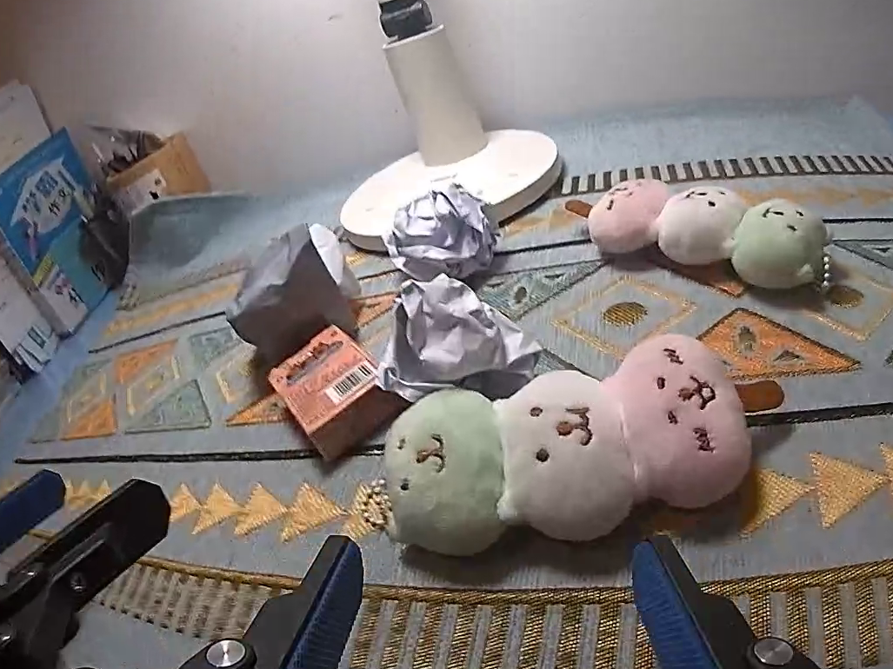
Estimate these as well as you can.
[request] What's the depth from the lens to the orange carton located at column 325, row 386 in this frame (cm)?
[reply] 21.3 centimeters or so.
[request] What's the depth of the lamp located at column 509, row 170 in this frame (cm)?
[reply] 32.0 centimeters or so.
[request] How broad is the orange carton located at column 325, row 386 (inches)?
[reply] The orange carton located at column 325, row 386: about 1.6 inches.
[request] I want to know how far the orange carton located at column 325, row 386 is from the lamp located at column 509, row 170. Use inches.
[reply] Somewhere around 7.7 inches.
